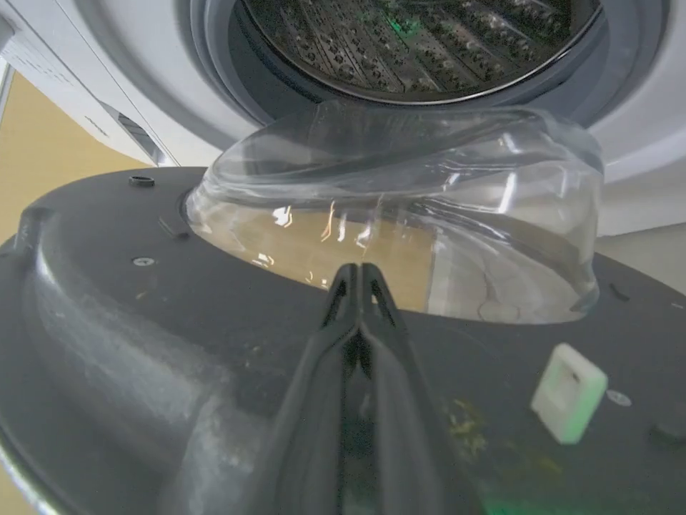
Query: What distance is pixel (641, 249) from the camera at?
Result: Roughly 528 millimeters.
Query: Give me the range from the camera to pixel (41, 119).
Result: Roughly 980 millimeters from the viewpoint.
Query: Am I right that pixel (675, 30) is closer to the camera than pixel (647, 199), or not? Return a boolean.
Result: true
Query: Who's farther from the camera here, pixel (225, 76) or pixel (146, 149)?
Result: That's pixel (146, 149).
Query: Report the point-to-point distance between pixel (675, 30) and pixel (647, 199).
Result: Straight line: 285 millimeters.
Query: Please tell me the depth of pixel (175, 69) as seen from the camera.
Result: 301 millimeters from the camera.
